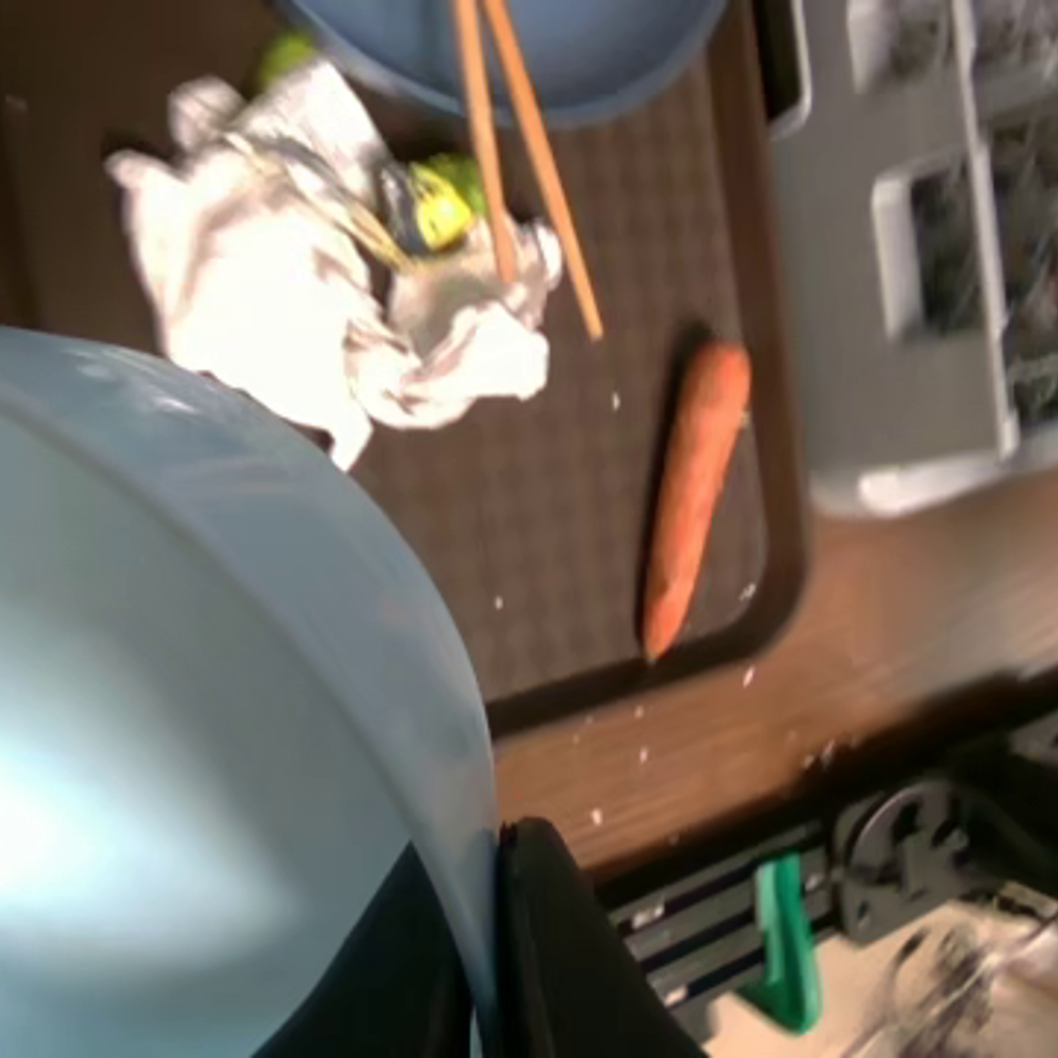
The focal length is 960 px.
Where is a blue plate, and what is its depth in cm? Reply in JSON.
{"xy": [609, 48], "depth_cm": 34.7}
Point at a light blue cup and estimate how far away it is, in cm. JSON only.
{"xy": [10, 703], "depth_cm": 13.7}
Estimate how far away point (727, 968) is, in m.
0.41
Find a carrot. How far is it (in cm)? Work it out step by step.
Pixel: (715, 392)
Edges: (651, 659), (726, 342)
Apparent size = sqrt((726 - 651)^2 + (659 - 342)^2) = 326 px
Real size ≈ 13.1 cm
Distance = focal length * real size / apparent size = 960 * 13.1 / 326 = 38.6 cm
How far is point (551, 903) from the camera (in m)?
0.07
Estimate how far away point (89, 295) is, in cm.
30.0
